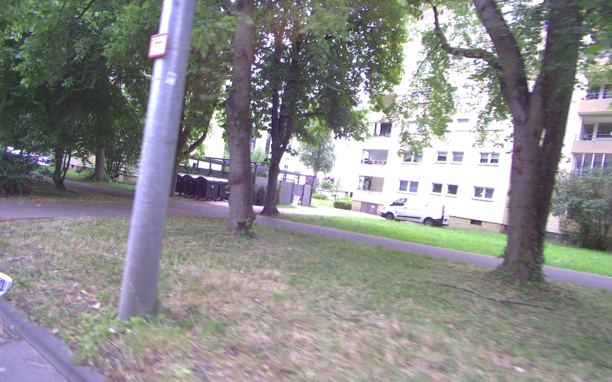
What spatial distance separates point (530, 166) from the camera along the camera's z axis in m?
6.24

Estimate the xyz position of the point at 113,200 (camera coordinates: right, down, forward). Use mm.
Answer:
(-8147, 25, 13230)

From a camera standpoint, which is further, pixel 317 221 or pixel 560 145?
pixel 317 221

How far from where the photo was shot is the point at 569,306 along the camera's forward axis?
5701 millimetres

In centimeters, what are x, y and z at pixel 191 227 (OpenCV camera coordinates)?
(-319, 75, 864)

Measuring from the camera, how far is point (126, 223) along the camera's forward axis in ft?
26.9

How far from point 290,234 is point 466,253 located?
243 inches

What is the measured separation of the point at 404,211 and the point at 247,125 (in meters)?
18.0

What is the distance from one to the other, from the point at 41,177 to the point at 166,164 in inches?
438

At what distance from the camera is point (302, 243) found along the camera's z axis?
8.57 m

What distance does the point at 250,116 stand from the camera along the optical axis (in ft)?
25.6

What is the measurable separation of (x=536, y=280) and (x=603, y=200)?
50.1 ft

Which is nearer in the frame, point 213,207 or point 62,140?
point 62,140

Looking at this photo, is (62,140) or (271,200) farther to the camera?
(271,200)

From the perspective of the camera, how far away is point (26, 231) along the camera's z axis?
5.74 metres

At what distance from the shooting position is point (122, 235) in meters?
6.52

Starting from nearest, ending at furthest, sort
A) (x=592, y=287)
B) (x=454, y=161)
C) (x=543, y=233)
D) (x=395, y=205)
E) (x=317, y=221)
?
(x=543, y=233), (x=592, y=287), (x=317, y=221), (x=395, y=205), (x=454, y=161)

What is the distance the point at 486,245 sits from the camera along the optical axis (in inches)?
545

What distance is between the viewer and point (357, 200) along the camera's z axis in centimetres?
3186

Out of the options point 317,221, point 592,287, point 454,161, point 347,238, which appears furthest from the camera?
point 454,161

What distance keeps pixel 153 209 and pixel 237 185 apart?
489cm

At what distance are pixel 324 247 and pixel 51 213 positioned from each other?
7.72 m

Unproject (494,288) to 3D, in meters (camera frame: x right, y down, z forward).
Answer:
(3.66, 1.68, 6.15)
